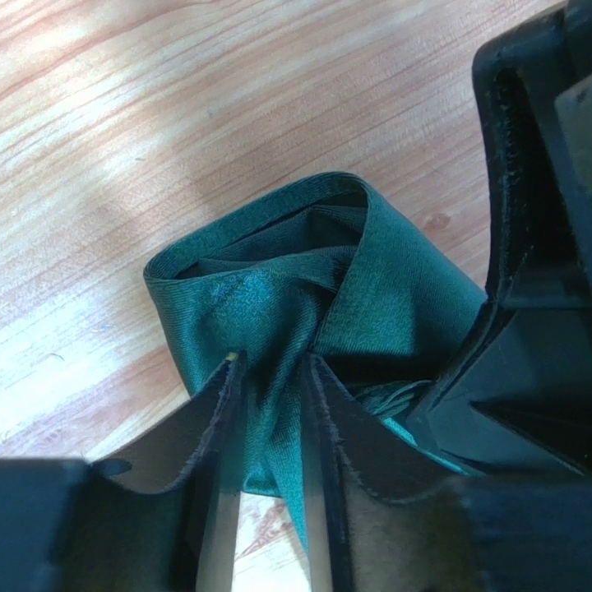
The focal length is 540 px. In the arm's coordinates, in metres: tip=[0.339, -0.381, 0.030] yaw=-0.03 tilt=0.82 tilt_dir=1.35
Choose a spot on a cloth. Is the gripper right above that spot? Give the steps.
Cloth: at (314, 276)
Going straight down, the gripper lands at: (273, 369)
Error right in the image ≈ 0.009 m
Error up in the image ≈ 0.025 m
Image right, in the arm's axes = (cos(yaw), sin(yaw)) = (cos(-0.03), sin(-0.03)) = (1.000, -0.030)
Image up, in the arm's axes = (-sin(yaw), cos(yaw)) = (0.030, 1.000)
Move = error right * image right + error up * image up = 0.009 * (1.000, -0.030) + 0.025 * (0.030, 1.000) = (0.010, 0.025) m
Target = tip + move = (0.339, -0.381) + (0.010, 0.025) = (0.349, -0.356) m
Length of the move = sqrt(0.010^2 + 0.025^2) = 0.027 m
Lined up (within 0.02 m)? 0.027 >= 0.02, so no
